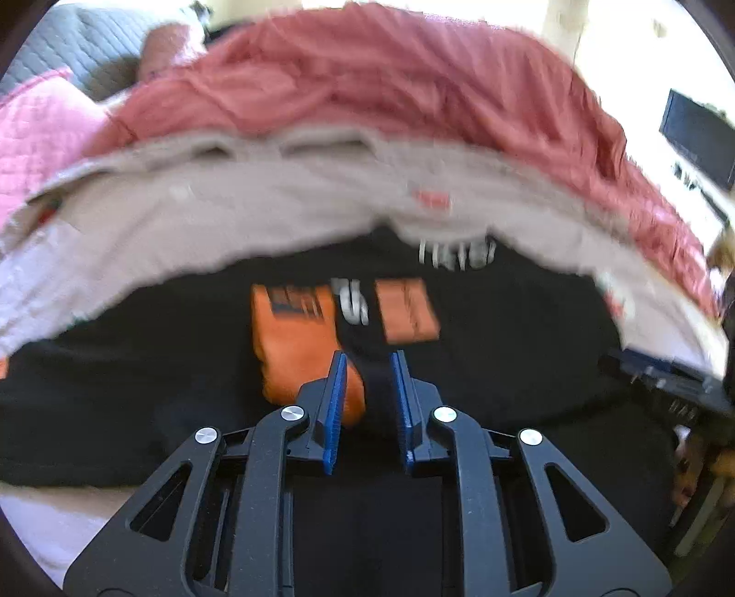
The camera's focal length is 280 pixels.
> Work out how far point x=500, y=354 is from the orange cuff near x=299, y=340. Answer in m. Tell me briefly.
About 0.14 metres, straight-line.
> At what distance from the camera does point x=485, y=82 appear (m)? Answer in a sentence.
That's 0.40 metres.
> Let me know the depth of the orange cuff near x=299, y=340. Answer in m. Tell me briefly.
0.15 metres from the camera.
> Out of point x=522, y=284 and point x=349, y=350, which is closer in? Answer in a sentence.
Point x=349, y=350 is nearer the lens.
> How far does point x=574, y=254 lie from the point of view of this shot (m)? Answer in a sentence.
I'd say 0.34 metres.
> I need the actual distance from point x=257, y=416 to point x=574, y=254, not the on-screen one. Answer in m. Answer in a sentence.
The distance is about 0.44 metres.
